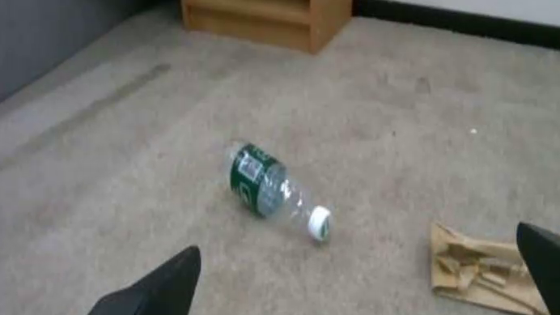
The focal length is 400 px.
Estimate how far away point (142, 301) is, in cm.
9.5
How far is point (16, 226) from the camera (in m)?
0.533
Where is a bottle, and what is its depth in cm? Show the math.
Pixel: (262, 182)
Edges: (226, 152), (327, 239)
Apparent size = √((327 - 226)² + (239 - 152)²) = 133 px
True size ≈ 16.9 cm
Depth = focal length · true size / apparent size = 400 · 16.9 / 133 = 50.8 cm
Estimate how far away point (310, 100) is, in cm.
82.9
